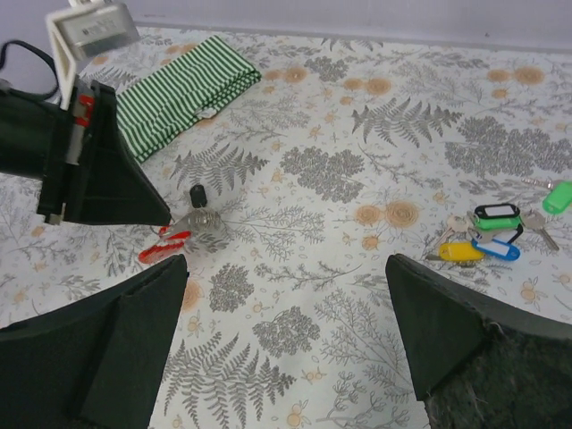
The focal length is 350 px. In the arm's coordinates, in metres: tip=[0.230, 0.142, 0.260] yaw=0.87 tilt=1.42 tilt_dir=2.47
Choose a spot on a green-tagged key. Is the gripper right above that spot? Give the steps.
Green-tagged key: at (559, 198)
Going straight down, the gripper lands at: (339, 361)
Gap right in the image ≈ 0.268 m
Gap up in the image ≈ 0.166 m
Image right, in the arm's axes = (cos(yaw), sin(yaw)) = (cos(0.87), sin(0.87)) = (0.645, 0.764)
Image up, in the arm's axes = (-sin(yaw), cos(yaw)) = (-0.764, 0.645)
Move = gap right × image right + gap up × image up = 0.268 × (0.645, 0.764) + 0.166 × (-0.764, 0.645) = (0.046, 0.312) m
Target = tip + move = (0.230, 0.142) + (0.046, 0.312) = (0.276, 0.454) m
Length of the move = √(0.046² + 0.312²) = 0.315 m
Lined up (within 0.02 m)? 0.315 ≥ 0.02, so no
